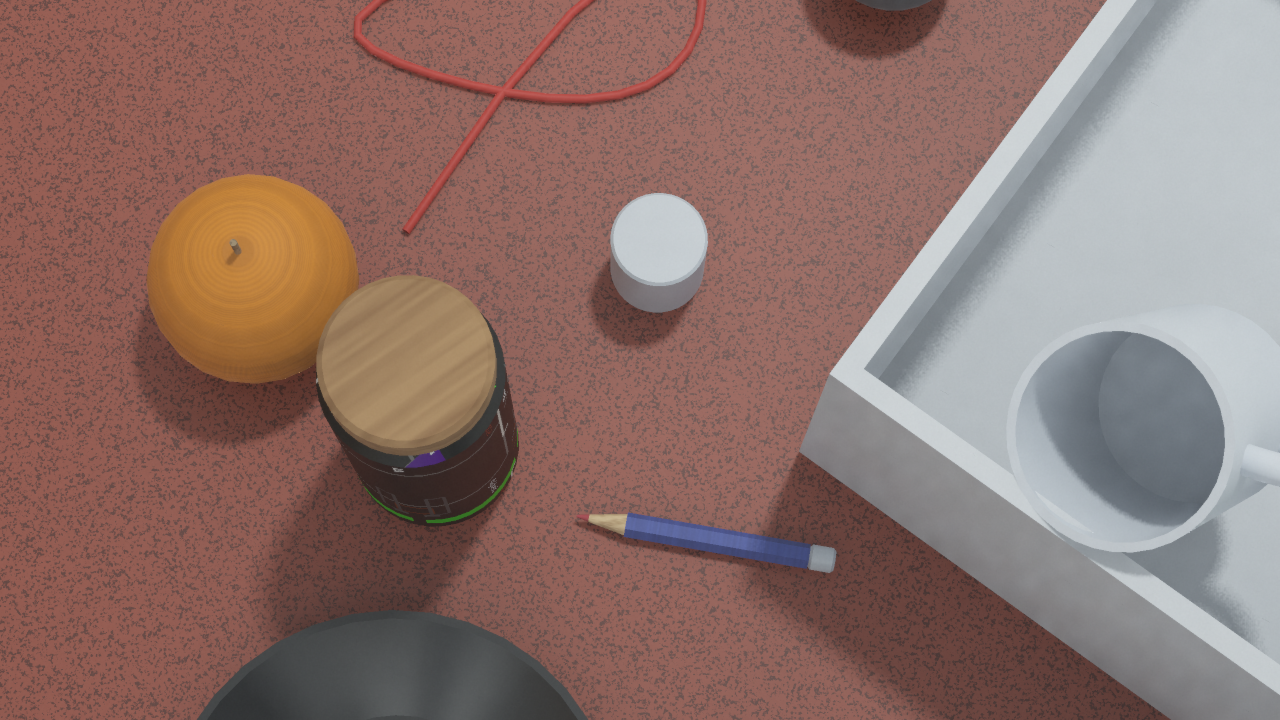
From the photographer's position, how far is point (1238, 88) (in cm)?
86.4

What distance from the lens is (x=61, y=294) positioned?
0.841 metres

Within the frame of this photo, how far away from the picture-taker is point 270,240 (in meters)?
0.777

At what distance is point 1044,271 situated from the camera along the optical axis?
2.773ft

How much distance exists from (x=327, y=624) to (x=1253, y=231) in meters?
0.374

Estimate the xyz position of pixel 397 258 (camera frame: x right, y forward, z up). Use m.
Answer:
(-0.091, 0.846, 0.038)

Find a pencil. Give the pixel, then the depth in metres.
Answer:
[717, 540], 0.813 metres

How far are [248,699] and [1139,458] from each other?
1.054 feet

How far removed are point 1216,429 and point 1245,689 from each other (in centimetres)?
9.8

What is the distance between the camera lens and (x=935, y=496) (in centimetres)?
75.7

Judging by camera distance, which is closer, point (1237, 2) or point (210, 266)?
point (210, 266)

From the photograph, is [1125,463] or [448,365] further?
[1125,463]

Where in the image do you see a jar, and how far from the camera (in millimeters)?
(419, 399), 696 millimeters

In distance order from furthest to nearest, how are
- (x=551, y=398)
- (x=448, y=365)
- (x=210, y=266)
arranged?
(x=551, y=398) → (x=210, y=266) → (x=448, y=365)

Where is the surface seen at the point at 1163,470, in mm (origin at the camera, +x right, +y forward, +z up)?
(181, 776, -38)

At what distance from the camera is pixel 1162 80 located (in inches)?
34.03

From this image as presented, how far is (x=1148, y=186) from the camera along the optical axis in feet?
2.801

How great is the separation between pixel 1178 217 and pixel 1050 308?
62 mm

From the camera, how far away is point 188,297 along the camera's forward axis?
0.776 meters
